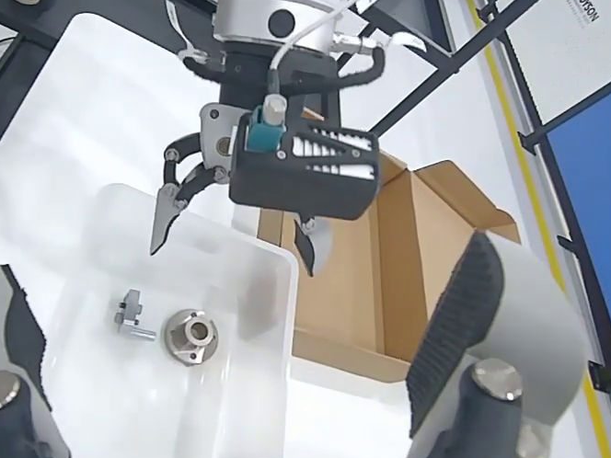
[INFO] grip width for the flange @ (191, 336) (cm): 4.9
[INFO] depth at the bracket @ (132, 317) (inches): 15.9
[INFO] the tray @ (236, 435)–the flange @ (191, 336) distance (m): 0.094
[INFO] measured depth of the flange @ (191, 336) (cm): 41.5
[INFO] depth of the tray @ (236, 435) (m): 0.397
